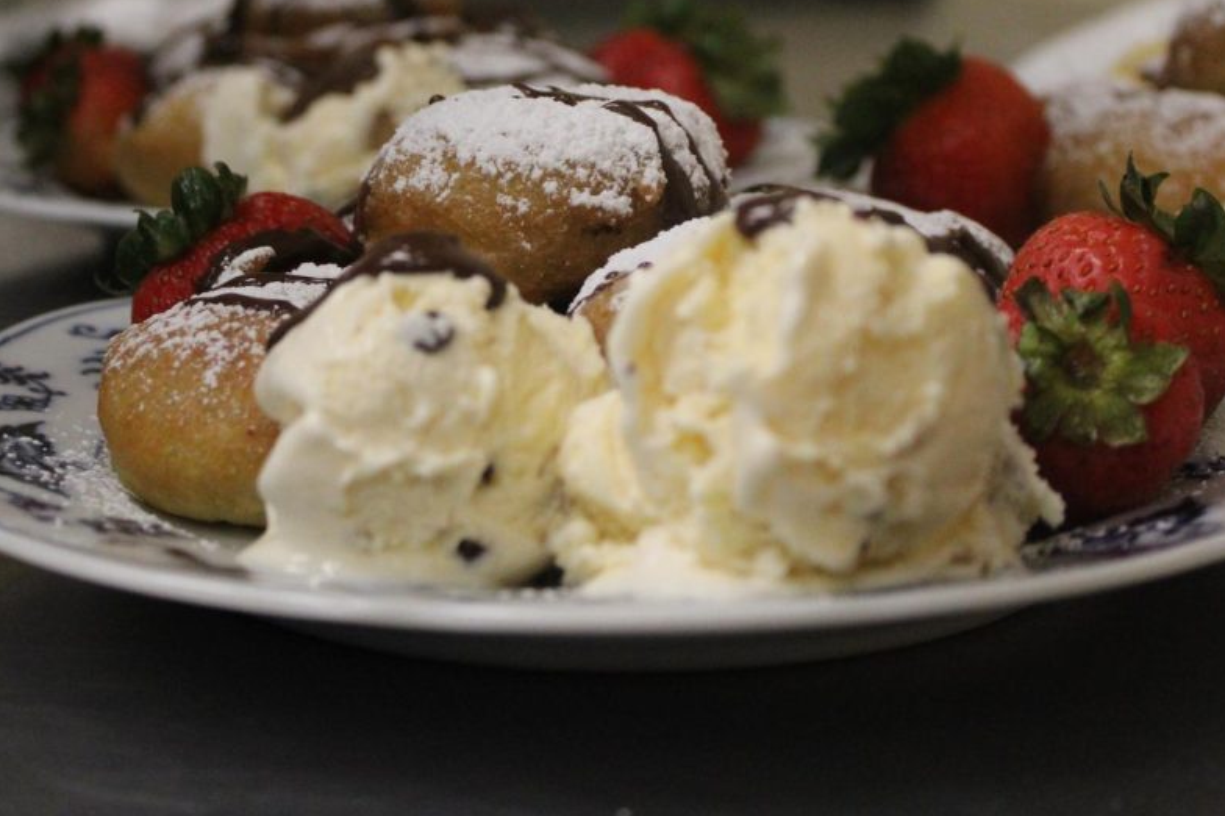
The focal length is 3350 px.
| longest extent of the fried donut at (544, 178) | 6.4 cm |
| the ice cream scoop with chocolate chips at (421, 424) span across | 4.9 cm |
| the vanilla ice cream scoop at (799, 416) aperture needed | 6.5 cm |
